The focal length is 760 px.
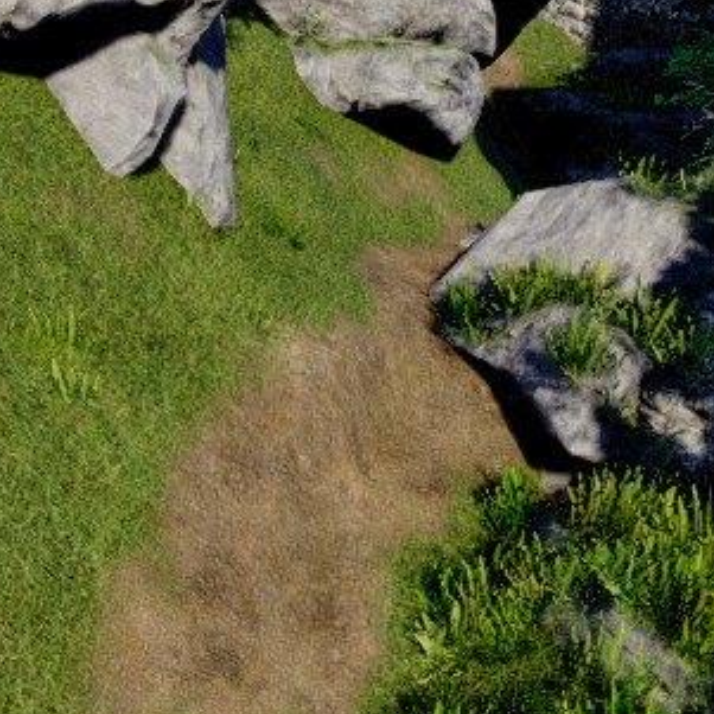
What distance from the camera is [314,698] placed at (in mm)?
5782

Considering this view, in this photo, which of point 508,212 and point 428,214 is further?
point 428,214

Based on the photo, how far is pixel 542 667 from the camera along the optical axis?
20.1ft

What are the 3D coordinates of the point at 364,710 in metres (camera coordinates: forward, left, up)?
(5.89, -0.10, -2.65)

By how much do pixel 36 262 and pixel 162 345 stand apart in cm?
119

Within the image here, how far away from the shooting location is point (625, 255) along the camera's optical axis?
8.89m

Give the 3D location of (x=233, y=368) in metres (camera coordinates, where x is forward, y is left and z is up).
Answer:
(7.12, 1.07, -0.09)

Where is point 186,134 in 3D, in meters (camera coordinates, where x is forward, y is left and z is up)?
(7.93, 1.68, 2.29)

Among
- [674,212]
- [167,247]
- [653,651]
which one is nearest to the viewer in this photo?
[653,651]

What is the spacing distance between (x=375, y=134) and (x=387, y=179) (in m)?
1.21

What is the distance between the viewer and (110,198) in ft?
23.2

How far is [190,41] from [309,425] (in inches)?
158

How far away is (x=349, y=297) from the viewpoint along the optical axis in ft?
28.3

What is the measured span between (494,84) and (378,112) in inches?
362

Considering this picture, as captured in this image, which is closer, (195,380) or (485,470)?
(195,380)

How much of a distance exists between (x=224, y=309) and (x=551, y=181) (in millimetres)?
13333

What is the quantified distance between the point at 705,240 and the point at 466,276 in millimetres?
3027

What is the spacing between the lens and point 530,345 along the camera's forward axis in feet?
27.8

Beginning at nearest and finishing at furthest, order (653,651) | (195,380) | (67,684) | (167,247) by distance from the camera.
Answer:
(67,684) → (653,651) → (195,380) → (167,247)

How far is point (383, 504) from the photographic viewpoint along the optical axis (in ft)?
24.0

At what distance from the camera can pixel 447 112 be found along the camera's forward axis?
12.9 metres

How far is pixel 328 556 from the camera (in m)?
6.72

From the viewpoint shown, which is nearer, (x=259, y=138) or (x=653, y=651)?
(x=653, y=651)
